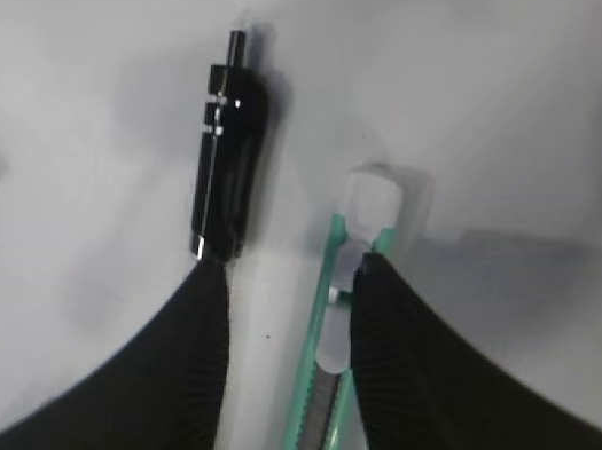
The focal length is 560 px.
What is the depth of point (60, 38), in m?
0.150
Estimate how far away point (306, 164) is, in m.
0.144
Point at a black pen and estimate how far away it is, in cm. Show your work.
Pixel: (226, 176)
Opposite edges: (200, 142), (262, 149)
Size in the image = √((262 − 200)² + (149 − 142)²) = 62 px
True size ≈ 1.5 cm
Distance = focal length × true size ÷ size in the image = 560 × 1.5 ÷ 62 = 13.5 cm
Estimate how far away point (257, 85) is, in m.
0.137
